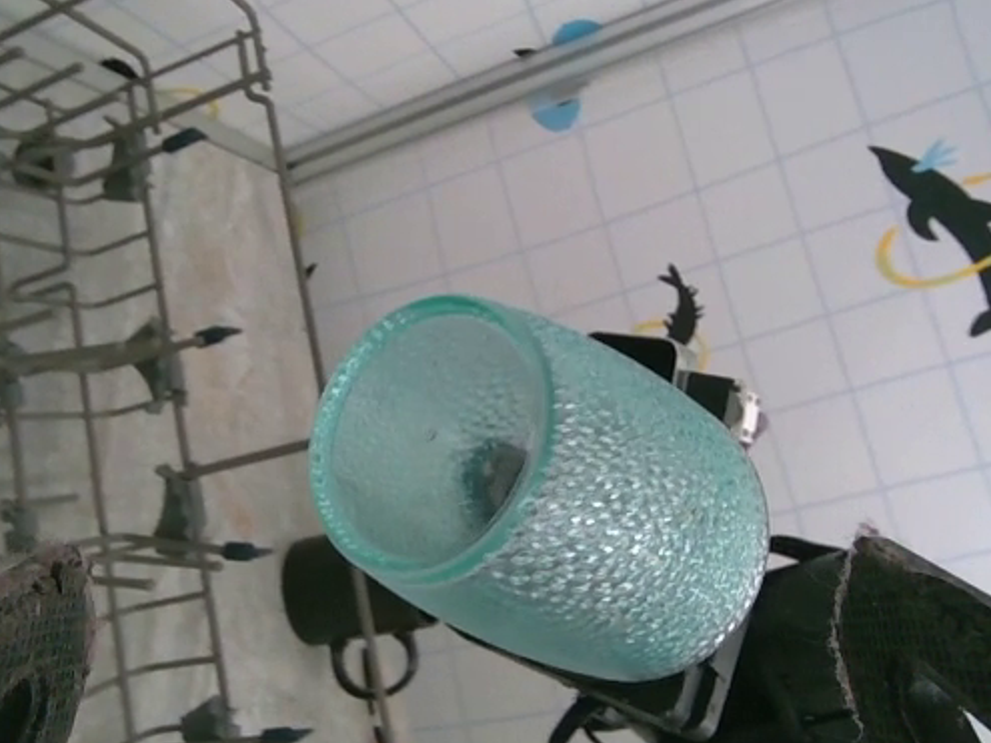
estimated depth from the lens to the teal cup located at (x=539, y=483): 131 mm
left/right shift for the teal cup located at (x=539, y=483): 12 mm to the right
